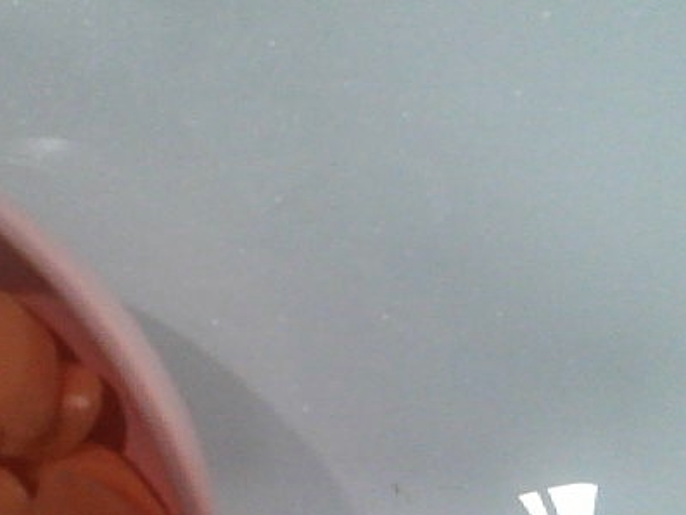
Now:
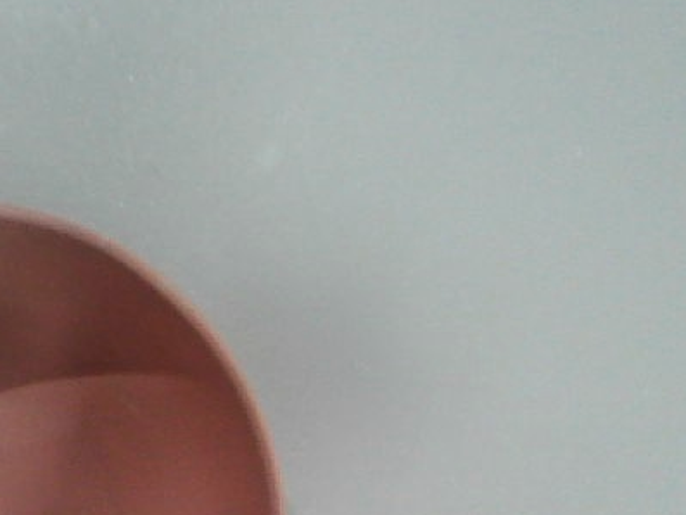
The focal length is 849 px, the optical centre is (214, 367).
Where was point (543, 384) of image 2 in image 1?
out of view
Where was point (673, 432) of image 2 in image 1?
out of view
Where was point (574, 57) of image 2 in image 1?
out of view
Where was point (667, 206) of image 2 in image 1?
out of view
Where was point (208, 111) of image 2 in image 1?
out of view
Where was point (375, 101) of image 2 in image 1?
out of view
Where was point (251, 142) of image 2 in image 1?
out of view
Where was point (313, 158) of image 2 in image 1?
out of view
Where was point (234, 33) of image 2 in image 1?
out of view
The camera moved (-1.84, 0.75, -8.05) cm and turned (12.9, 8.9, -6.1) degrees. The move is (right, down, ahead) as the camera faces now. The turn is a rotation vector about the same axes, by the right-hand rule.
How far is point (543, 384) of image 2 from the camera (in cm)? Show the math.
In image 1: out of view, so can't triangulate
Estimated depth ≈ 23.4 cm
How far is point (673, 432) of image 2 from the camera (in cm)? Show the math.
In image 1: out of view, so can't triangulate
Estimated depth ≈ 23.3 cm
